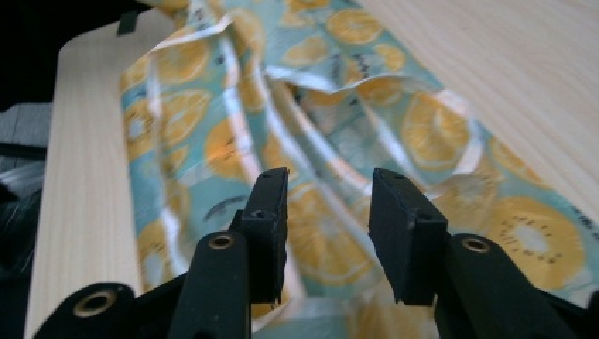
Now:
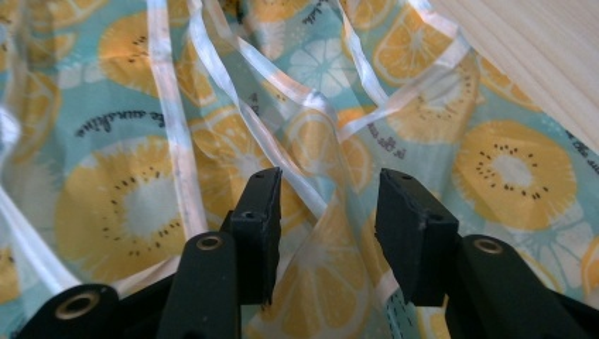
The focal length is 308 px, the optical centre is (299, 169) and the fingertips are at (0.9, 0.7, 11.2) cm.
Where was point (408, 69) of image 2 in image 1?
[433, 151]
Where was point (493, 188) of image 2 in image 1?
[515, 252]
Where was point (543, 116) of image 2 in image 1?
[553, 193]
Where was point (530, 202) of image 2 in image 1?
[546, 266]
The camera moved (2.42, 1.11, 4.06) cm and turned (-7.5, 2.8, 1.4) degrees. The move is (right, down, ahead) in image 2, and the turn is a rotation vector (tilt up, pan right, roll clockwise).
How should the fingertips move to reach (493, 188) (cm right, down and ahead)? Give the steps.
Match in image 1: (515, 252)
Lens distortion: small, but the parallax is too slight for a reliable depth
Depth ≈ 12.4 cm
Right of the camera = (x - centre x) × depth / focal length = (493 - 299) × 12.4 / 308 = 7.8 cm
Down from the camera = (y - centre y) × depth / focal length = (188 - 169) × 12.4 / 308 = 0.8 cm
Offset = (right, down, depth) - fingertips = (7.8, 0.8, 12.4) - (0.9, 0.7, 11.2) = (6.9, 0.1, 1.2) cm
Between the fingers? no
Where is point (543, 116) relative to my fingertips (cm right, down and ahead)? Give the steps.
Match in image 1: (553, 193)
Lens distortion: small
Corrected for the turn = (553, 193) rotated by (7.5, -2.8, -1.4) degrees = (529, 147)
Shift in y = 147 - 116 = 31 px
Pixels from centre = 147 - 169 = -22 px
Depth = (focal length × move down - pixels from centre × move ahead) / shift = (308 × 1.11 - (-22) × 4.06) / 31 = (341.88 - (-89.32)) / 31 = 431.2 / 31 = 13.9 cm
Right of the camera = (x - centre x) × depth / focal length = (543 - 299) × 13.9 / 308 = 11.0 cm
Down from the camera = (y - centre y) × depth / focal length = (116 - 169) × 13.9 / 308 = -2.4 cm
Offset = (right, down, depth) - fingertips = (11.0, -2.4, 13.9) - (0.9, 0.7, 11.2) = (10.1, -3.1, 2.7) cm
Between the fingers? no
